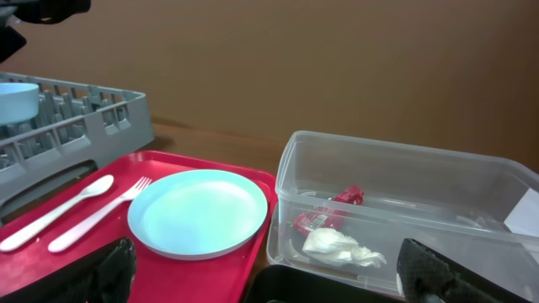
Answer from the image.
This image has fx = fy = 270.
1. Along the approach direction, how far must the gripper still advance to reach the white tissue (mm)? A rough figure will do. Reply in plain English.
Close to 153 mm.
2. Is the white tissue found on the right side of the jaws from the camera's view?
Yes
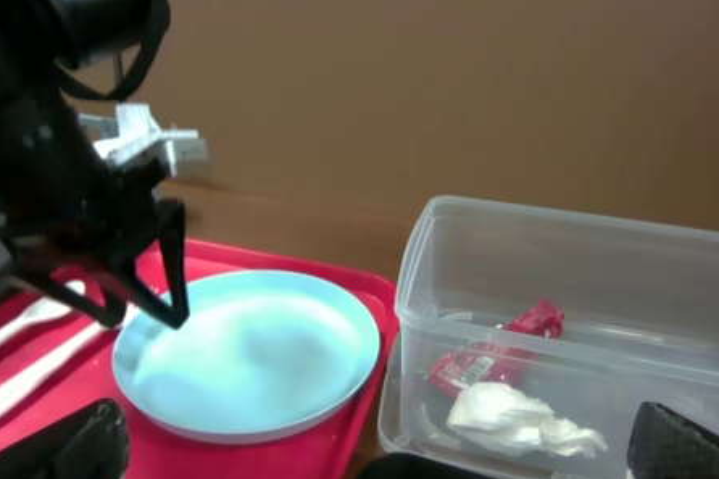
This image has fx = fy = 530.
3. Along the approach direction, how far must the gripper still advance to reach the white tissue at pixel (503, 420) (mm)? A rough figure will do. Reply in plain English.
Close to 153 mm.
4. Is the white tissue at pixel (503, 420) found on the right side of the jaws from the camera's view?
Yes
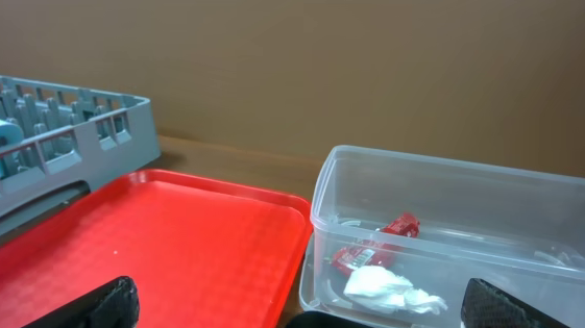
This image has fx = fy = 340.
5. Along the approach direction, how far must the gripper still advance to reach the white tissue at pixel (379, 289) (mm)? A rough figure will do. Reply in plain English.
Close to 153 mm.
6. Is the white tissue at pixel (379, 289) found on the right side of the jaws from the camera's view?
Yes
